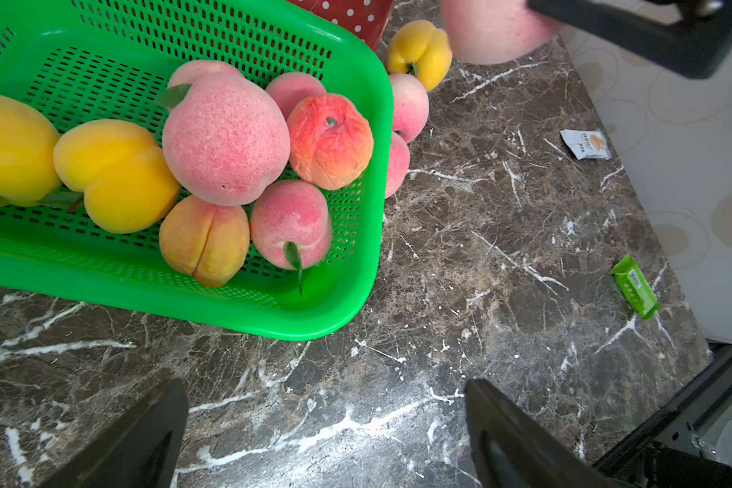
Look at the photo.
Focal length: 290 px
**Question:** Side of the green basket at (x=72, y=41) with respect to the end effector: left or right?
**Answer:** left

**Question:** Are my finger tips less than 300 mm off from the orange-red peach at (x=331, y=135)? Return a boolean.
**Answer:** True

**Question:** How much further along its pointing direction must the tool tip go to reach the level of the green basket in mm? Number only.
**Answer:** 276

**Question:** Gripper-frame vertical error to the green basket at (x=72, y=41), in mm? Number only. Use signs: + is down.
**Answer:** -114

